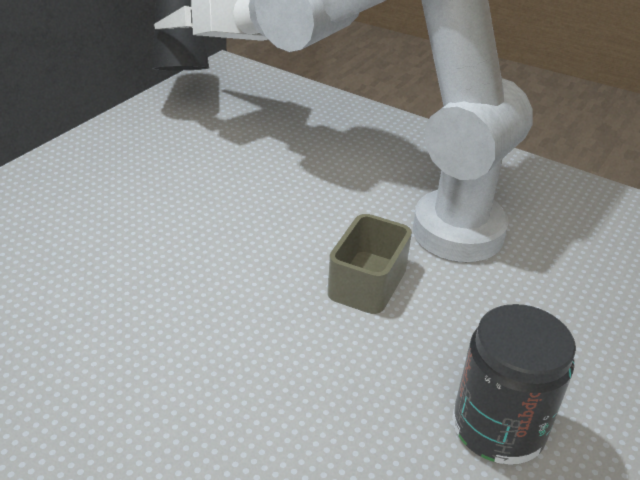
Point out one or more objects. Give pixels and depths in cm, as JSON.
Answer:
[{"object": "jar", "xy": [513, 383], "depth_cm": 58.4}]

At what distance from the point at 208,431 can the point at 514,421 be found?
267 mm

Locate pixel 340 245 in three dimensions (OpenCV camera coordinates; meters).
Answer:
(0.022, 0.006, 0.791)

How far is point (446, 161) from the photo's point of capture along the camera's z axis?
801 millimetres

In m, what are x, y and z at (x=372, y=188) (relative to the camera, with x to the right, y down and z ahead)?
(0.069, -0.068, 0.974)

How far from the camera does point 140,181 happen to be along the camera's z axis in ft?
3.166

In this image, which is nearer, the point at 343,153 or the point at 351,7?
the point at 351,7

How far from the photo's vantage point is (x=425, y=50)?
10.363ft

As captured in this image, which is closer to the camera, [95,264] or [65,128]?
[95,264]

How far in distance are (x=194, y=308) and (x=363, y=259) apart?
203 millimetres

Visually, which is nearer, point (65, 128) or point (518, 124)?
point (518, 124)

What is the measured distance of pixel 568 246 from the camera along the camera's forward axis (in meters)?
0.894

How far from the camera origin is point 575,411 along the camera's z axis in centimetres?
69.7

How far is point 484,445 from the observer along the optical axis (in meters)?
0.636

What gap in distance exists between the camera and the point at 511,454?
0.632m

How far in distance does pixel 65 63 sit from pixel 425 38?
2.476 meters

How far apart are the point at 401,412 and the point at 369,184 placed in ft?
1.234

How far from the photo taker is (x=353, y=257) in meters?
0.853
